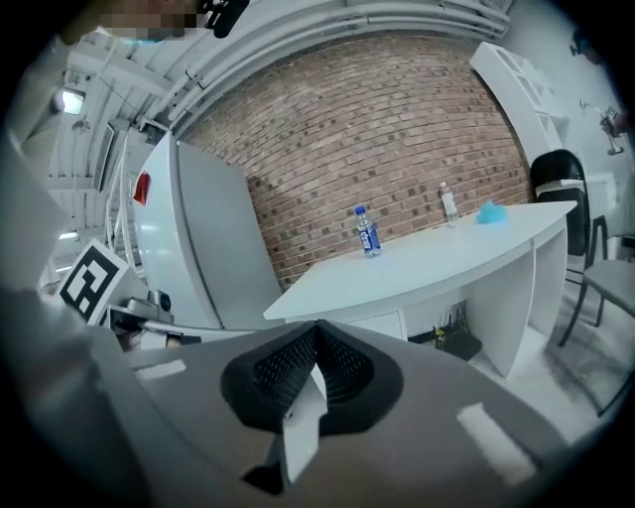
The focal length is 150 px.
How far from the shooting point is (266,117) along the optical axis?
86.7 centimetres

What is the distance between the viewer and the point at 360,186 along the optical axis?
81.2cm

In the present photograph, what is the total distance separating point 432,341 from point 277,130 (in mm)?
1755

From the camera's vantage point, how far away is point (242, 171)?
902 mm

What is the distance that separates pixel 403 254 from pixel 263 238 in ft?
2.756

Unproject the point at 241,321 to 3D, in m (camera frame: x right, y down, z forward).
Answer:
(-0.349, 0.326, 0.564)

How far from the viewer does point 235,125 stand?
92.5cm

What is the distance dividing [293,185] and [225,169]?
1.375 ft

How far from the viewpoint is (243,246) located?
742 mm

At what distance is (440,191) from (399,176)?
0.864ft

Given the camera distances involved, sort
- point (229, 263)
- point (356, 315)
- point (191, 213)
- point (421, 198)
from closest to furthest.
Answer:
point (356, 315) < point (191, 213) < point (229, 263) < point (421, 198)

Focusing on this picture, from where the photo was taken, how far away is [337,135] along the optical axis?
79.6 cm

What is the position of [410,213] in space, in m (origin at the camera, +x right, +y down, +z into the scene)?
(0.495, -0.183, 0.774)

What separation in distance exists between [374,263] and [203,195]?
776 mm

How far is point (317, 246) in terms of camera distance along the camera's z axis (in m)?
0.908

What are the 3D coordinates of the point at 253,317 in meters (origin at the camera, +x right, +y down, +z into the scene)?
(-0.327, 0.336, 0.640)

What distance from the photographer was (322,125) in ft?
2.636

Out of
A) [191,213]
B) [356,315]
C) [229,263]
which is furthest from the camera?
[229,263]

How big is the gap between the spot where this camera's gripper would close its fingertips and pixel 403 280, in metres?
0.291

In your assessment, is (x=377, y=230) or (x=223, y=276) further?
(x=377, y=230)

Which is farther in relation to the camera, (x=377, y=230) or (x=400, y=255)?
(x=377, y=230)

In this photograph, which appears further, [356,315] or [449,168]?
[449,168]

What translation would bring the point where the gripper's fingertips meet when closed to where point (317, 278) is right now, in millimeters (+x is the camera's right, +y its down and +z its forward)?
(-15, 71, 470)

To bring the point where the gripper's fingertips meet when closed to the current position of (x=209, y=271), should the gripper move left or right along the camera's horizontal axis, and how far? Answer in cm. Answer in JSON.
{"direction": "left", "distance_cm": 43.1}

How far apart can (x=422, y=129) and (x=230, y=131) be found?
4.602ft

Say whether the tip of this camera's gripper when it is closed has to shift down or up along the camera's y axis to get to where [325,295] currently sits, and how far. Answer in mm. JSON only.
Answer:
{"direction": "down", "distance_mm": 77}

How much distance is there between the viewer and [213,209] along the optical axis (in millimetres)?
604
